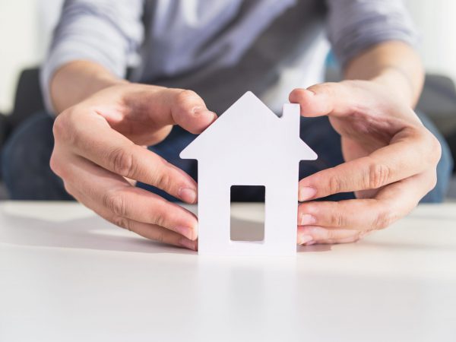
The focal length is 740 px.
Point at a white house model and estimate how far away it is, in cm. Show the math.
Position in the image: (250, 163)
Edges: (241, 254), (258, 98)
Span in the image = √((258 − 241)² + (254 − 98)²) = 157 px
True span ≈ 10.3 cm
Distance = focal length × true span / span in the image = 740 × 10.3 / 157 = 48.5 cm
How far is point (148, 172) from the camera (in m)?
0.491
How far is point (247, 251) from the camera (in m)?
0.496
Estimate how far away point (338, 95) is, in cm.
50.4
